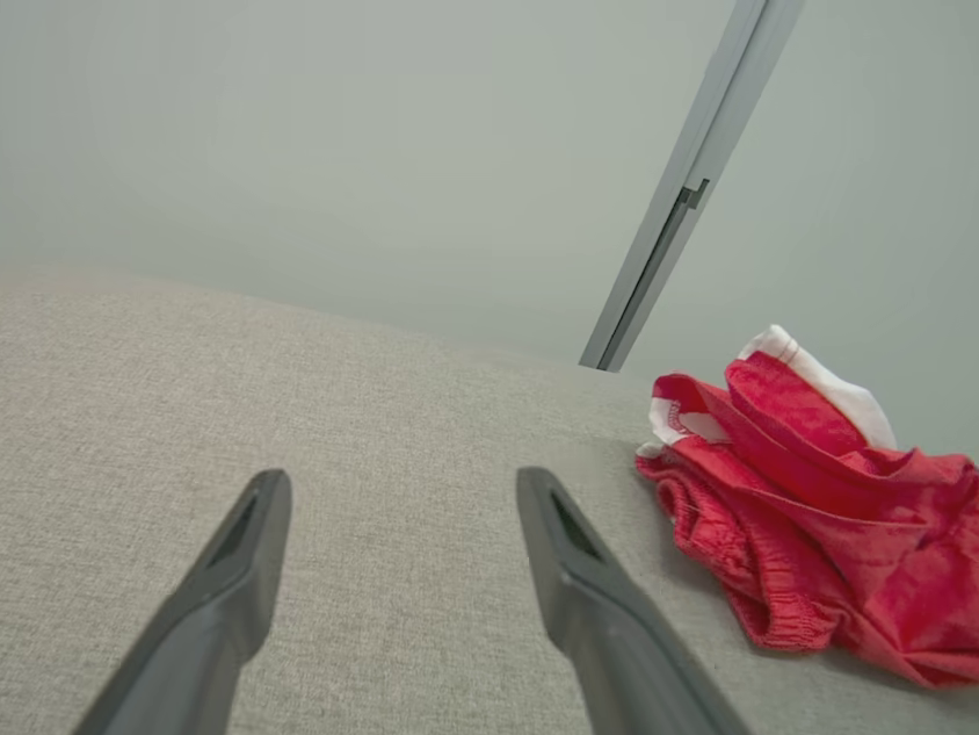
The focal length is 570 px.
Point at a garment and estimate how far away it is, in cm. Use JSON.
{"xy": [835, 546], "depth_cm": 22.9}
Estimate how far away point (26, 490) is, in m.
0.226
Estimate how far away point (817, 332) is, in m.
0.754
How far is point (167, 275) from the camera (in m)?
0.701
